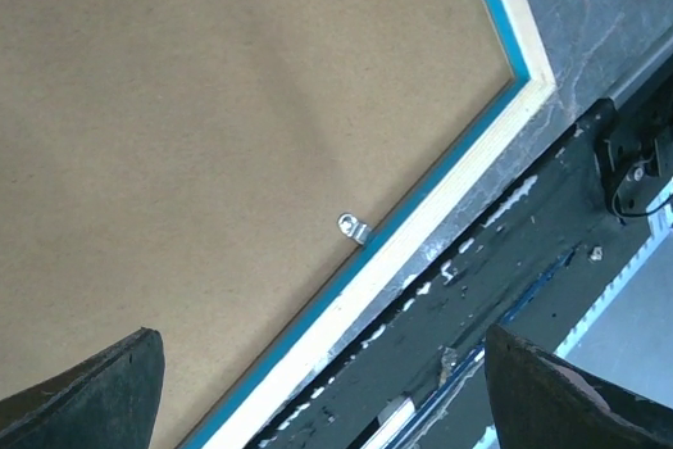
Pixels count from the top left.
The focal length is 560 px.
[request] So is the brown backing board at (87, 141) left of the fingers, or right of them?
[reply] Looks like left.
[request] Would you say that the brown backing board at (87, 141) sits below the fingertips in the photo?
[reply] No.
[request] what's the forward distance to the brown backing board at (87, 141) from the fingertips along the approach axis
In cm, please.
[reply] Approx. 6.5 centimeters.
